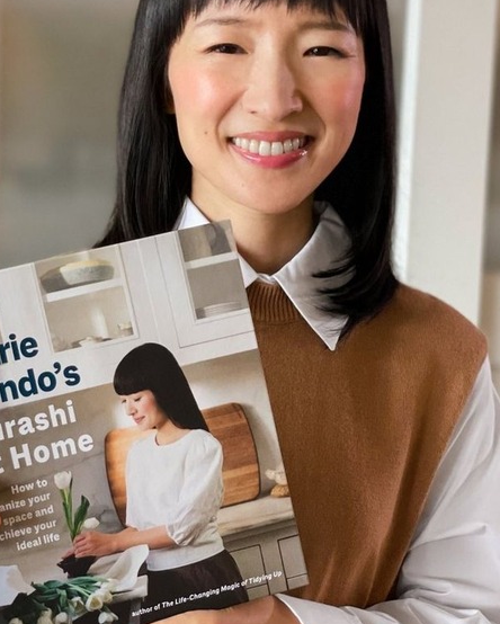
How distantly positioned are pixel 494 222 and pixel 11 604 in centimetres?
139

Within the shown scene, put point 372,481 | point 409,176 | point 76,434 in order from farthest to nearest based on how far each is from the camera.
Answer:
point 409,176, point 372,481, point 76,434

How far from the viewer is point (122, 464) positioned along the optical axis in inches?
30.1

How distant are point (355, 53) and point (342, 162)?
15 centimetres

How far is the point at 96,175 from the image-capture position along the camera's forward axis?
5.79ft

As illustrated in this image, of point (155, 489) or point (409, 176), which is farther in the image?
point (409, 176)

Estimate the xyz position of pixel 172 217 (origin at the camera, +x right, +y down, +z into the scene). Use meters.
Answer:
(-0.07, -0.08, 1.02)

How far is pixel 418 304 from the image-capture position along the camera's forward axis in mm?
1032

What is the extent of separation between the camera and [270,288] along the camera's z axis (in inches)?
38.3

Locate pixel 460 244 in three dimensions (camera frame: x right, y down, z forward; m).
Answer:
(0.33, -0.11, 1.88)

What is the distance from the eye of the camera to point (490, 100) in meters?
1.87

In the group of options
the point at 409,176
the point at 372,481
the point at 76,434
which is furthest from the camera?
the point at 409,176

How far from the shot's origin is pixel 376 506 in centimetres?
96

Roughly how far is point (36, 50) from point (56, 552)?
1.11 m

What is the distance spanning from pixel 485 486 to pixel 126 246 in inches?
15.7

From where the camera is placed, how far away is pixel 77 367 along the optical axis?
0.76m

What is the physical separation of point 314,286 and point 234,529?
0.86 feet

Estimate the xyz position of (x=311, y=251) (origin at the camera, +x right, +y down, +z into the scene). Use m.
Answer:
(0.05, -0.05, 0.99)

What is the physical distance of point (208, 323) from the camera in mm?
781

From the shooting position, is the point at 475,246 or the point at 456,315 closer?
the point at 456,315

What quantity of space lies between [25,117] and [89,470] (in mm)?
1058

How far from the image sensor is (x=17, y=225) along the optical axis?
173 centimetres

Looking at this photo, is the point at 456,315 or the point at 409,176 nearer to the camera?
the point at 456,315
